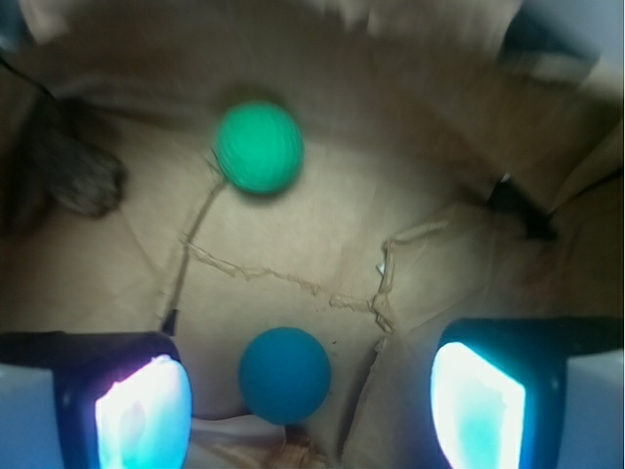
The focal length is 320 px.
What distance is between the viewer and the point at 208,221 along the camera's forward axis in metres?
0.167

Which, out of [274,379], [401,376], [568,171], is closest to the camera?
[568,171]

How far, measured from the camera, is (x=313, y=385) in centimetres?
13.5

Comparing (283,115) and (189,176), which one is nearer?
(283,115)

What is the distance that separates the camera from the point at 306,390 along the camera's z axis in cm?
13.4

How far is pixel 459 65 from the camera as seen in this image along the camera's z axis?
0.100 meters

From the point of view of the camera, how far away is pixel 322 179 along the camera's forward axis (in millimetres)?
171

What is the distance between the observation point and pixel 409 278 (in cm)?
16.7

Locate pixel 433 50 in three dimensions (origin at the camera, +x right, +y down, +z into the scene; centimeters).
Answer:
(4.1, -5.7, 9.3)

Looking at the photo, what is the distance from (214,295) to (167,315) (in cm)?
2.5

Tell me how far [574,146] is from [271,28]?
0.114 metres

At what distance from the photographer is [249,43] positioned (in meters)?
0.136

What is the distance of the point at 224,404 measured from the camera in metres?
0.159

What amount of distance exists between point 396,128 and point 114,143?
0.147 meters

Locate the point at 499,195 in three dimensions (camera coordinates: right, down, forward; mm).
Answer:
(104, -22, 161)

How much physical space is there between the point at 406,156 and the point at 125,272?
15.8 centimetres

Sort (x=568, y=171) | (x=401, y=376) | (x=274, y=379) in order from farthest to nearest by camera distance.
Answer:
(x=401, y=376), (x=274, y=379), (x=568, y=171)

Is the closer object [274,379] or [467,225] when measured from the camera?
[274,379]

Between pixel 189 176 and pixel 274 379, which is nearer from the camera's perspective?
pixel 274 379

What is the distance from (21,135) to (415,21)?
0.172m

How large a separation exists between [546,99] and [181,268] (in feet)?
0.524

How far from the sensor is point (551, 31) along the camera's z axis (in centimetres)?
6.2

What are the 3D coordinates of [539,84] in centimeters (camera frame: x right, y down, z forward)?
(6.5, -4.2, 8.0)
